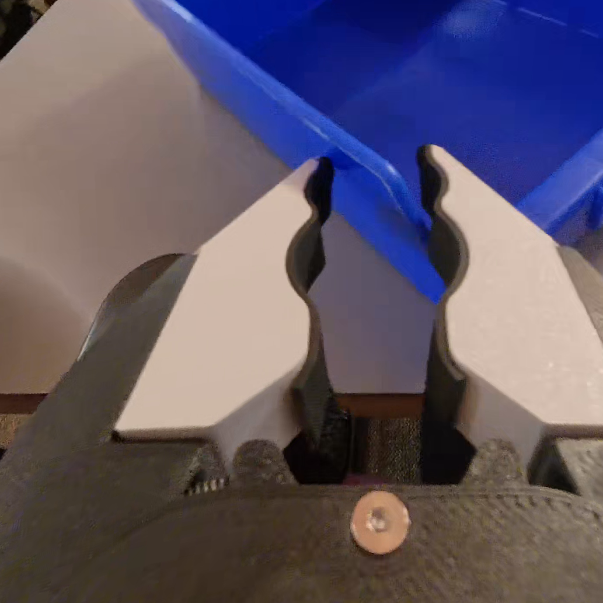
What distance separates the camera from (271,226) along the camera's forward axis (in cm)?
10.2

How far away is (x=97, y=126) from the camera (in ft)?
1.11

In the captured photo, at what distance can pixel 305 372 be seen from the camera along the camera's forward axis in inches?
2.97

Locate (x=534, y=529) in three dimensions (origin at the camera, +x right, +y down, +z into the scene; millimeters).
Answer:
(25, 24, 52)

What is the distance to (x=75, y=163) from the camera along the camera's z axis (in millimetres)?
322

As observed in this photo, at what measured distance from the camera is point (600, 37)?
220 mm

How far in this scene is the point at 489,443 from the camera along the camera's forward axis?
0.06 m

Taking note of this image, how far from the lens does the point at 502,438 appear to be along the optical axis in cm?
6.8

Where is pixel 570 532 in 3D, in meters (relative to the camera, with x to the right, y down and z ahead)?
(0.029, 0.024, 0.051)

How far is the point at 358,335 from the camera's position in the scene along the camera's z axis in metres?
0.20

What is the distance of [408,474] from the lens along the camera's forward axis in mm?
932

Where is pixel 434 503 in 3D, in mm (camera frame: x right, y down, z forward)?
(16, 22, 56)
